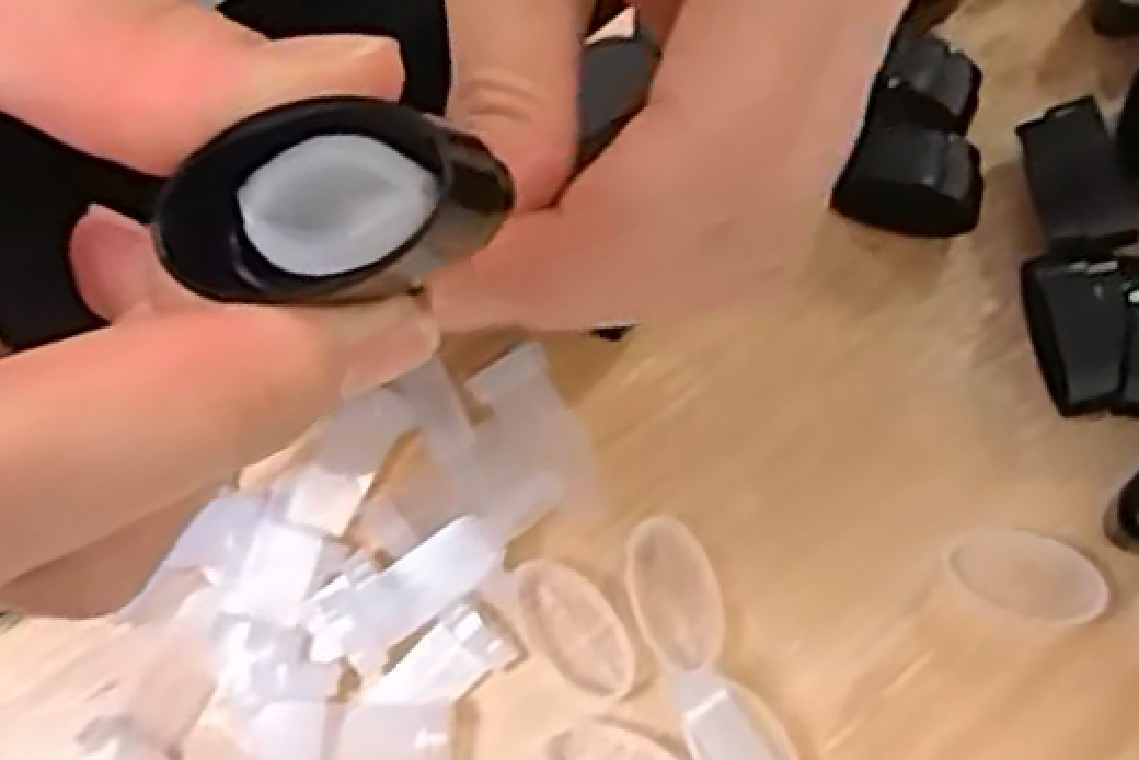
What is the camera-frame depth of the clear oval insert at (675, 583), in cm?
28.5
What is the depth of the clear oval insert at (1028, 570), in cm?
27.9
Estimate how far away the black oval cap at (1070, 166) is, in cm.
29.9
